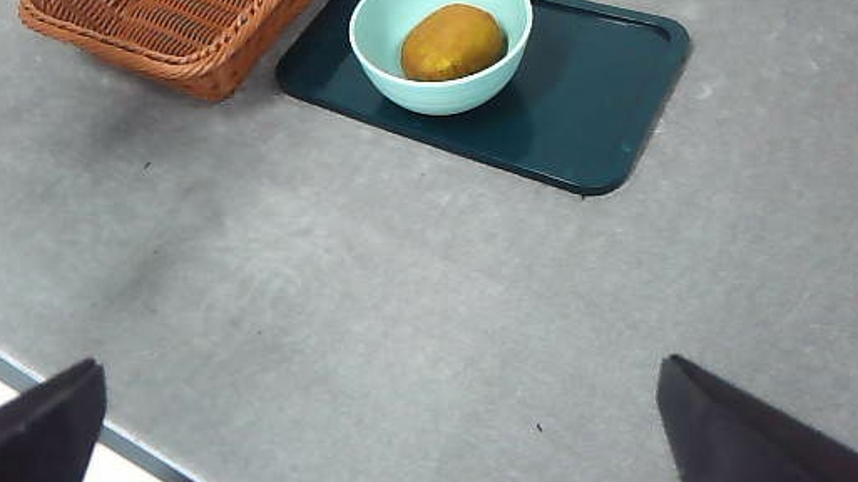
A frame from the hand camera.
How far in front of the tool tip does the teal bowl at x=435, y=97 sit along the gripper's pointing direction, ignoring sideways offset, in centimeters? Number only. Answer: 36.7
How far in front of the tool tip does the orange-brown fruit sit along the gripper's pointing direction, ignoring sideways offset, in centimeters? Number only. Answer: 39.7
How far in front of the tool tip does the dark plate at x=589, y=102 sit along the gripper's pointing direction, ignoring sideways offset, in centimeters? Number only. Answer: 39.1
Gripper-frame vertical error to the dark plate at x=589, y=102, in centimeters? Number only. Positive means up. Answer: -5.0
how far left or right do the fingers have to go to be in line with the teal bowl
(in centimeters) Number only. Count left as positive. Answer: -3.4
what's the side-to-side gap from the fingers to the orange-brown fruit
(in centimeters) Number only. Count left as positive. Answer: -4.7
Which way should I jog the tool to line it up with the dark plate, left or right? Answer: right
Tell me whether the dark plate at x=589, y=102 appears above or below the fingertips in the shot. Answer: above
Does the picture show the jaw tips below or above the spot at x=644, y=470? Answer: above
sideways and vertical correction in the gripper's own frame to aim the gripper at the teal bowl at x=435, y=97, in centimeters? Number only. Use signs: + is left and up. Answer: (-3.4, -4.1)
